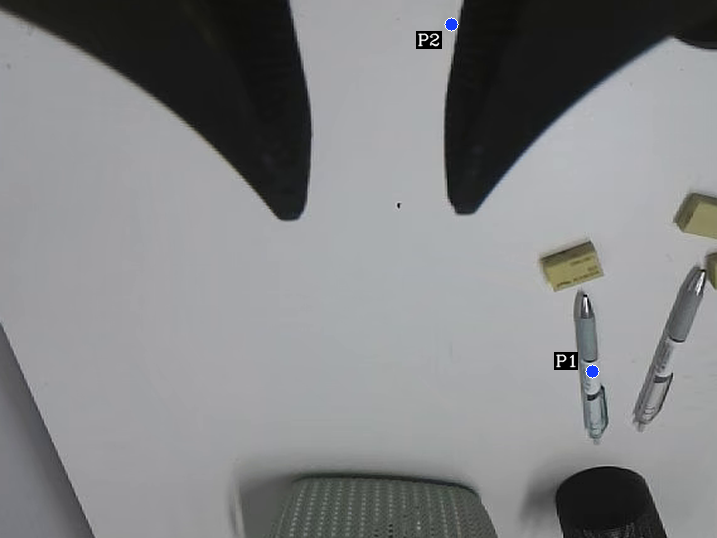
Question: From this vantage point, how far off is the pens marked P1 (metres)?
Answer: 0.428

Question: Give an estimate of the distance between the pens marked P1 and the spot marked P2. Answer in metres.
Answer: 0.253

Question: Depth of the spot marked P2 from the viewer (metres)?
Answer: 0.315

